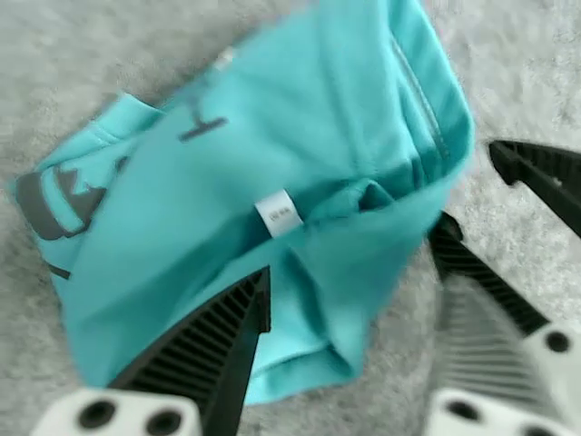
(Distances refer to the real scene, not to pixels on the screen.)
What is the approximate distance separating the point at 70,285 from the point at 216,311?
105 mm

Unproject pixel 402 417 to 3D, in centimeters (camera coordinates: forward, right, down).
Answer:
(20.8, 5.7, 10.1)

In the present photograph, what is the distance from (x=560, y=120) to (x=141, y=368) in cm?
20.2

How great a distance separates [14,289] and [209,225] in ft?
0.392

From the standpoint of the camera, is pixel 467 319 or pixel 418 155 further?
pixel 418 155

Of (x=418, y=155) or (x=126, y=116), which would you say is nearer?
(x=418, y=155)

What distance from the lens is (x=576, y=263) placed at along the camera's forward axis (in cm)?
19.7

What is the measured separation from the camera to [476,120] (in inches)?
7.45

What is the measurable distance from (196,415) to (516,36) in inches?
7.89

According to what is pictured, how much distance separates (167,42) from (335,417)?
7.84 inches

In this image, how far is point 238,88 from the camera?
0.140 metres

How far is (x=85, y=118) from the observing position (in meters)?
0.195

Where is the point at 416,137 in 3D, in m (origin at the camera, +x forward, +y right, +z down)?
(0.153, 0.047, -0.030)

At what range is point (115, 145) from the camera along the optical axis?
17.3 cm

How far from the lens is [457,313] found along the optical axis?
113 mm

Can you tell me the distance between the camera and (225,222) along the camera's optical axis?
0.531 feet

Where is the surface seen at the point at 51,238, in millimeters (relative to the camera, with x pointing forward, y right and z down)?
(182, -106, 9)

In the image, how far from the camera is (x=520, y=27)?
184 millimetres

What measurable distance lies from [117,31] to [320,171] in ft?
0.394

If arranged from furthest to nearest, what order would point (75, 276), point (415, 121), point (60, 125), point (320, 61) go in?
point (60, 125) → point (75, 276) → point (415, 121) → point (320, 61)

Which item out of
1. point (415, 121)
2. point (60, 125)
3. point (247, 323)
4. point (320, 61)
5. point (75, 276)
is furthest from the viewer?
point (60, 125)

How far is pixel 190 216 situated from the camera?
0.162 m

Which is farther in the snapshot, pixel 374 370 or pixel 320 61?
pixel 374 370
